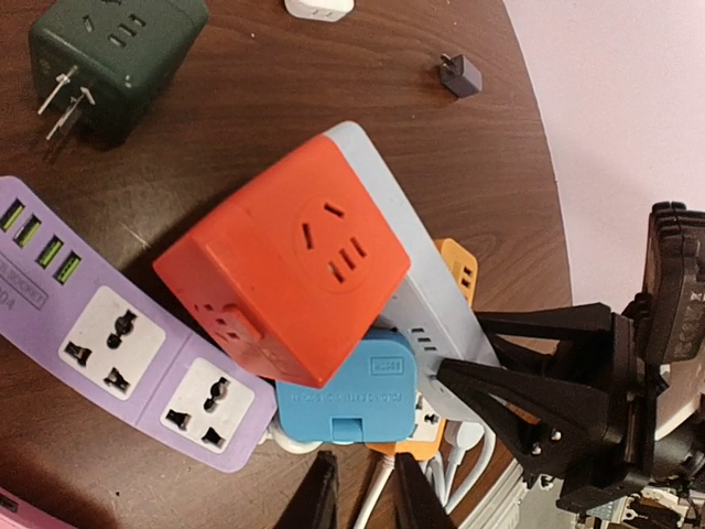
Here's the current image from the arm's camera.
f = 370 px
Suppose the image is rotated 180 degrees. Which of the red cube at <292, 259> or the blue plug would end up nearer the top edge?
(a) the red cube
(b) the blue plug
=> b
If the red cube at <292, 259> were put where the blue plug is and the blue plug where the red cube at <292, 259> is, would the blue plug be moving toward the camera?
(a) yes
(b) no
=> a
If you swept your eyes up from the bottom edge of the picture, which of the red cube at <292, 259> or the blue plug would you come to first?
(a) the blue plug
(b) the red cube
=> a
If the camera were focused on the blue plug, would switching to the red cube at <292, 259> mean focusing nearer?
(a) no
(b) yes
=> b
